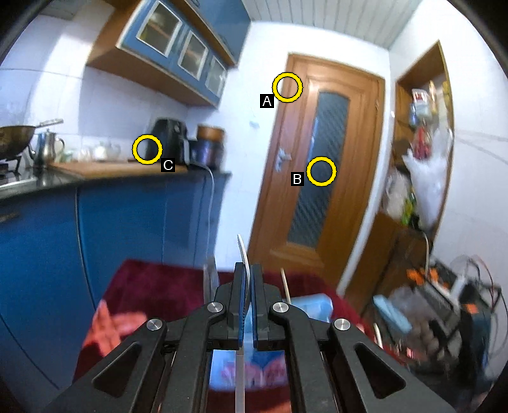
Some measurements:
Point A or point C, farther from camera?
point A
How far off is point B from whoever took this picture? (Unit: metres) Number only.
1.41
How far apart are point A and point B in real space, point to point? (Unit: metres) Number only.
0.75
